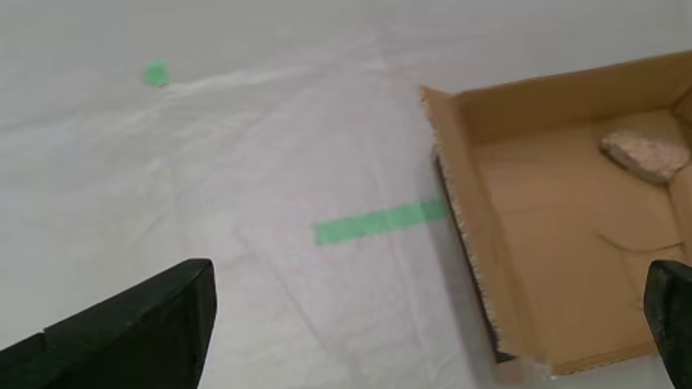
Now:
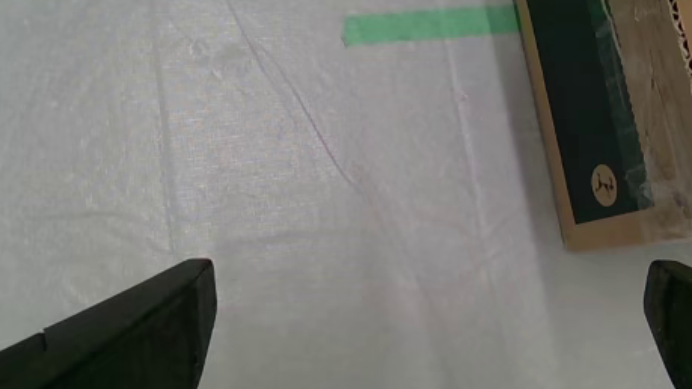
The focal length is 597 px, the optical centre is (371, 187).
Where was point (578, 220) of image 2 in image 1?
[497, 361]
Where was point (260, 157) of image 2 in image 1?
[260, 336]
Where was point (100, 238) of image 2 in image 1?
out of view
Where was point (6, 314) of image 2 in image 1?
out of view
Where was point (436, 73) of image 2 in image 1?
[386, 257]
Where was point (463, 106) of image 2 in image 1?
[408, 280]
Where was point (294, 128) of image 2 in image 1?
[284, 312]
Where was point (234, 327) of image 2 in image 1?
out of view
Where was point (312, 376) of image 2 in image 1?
out of view
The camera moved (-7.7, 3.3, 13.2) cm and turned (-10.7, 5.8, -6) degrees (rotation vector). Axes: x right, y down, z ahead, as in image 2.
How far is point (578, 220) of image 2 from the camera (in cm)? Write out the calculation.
Same point in image 1: (497, 361)
Lens distortion: small
Corrected for the turn = (497, 361) rotated by (10.7, -5.8, 6) degrees = (419, 252)
Parallax in x = 419 - 578 = -159 px
Pixels from centre = 419 - 371 = 48 px
Depth = (focal length * move right - pixels from centre * move ahead) / parallax = (597 * (-7.7) - 48 * 13.2) / (-159) = (-4596.9 - 633.6) / (-159) = -5230.5 / (-159) = 32.9 cm
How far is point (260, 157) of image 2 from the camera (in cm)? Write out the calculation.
Same point in image 1: (260, 336)
Lens distortion: small
Corrected for the turn = (260, 336) rotated by (10.7, -5.8, 6) degrees = (191, 208)
Parallax in x = 191 - 260 = -69 px
Pixels from centre = 191 - 371 = -180 px
Depth = (focal length * move right - pixels from centre * move ahead) / parallax = (597 * (-7.7) - (-180) * 13.2) / (-69) = (-4596.9 - (-2376)) / (-69) = -2220.9 / (-69) = 32.2 cm
